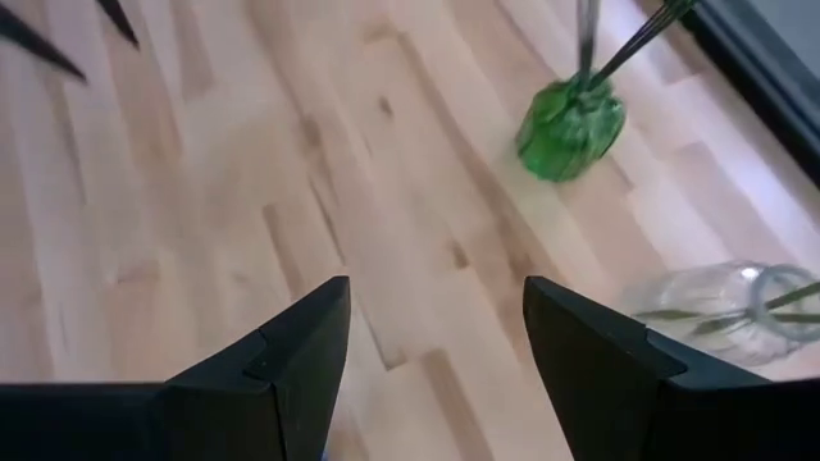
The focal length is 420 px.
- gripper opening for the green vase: 7.9 cm
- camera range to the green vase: 27.9 cm
